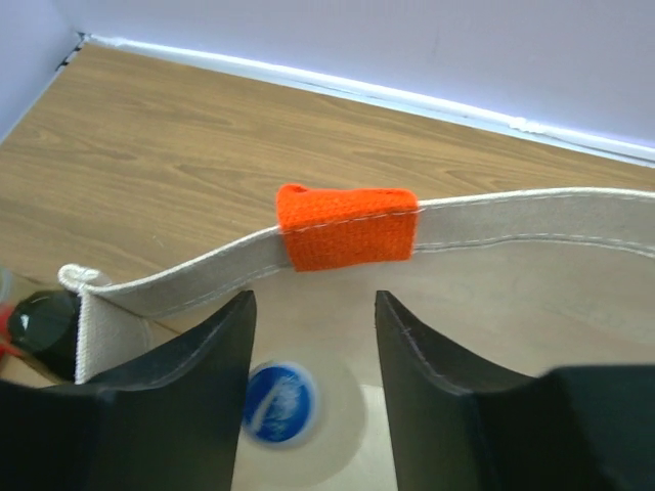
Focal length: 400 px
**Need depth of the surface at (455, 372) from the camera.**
7.4 cm

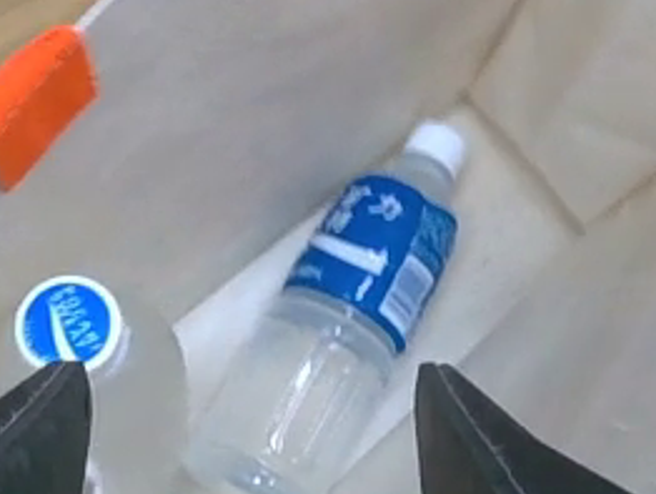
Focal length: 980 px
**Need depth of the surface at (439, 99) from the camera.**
51.4 cm

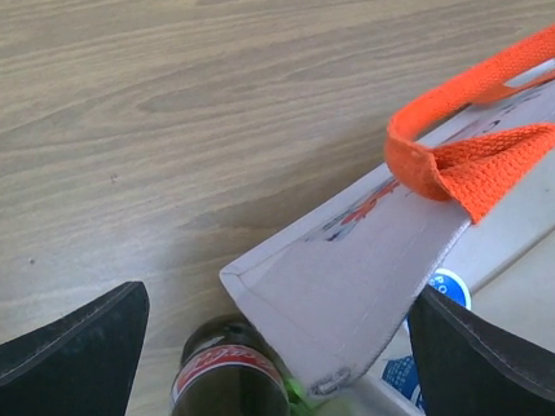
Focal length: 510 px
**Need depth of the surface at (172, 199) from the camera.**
37.7 cm

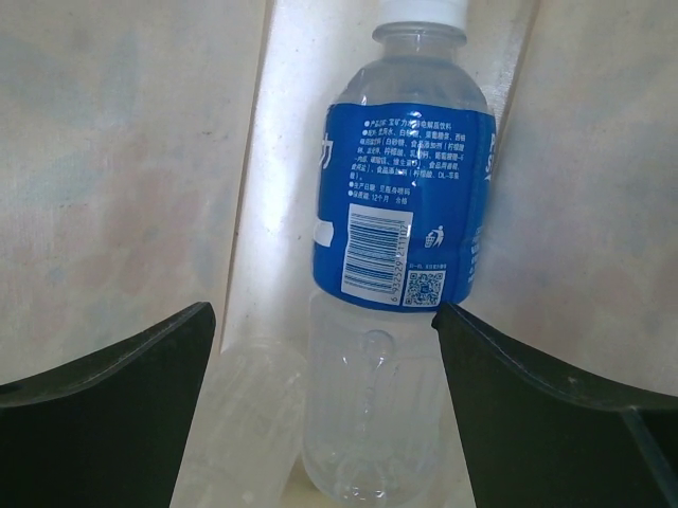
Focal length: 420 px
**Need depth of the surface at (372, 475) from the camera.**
17.1 cm

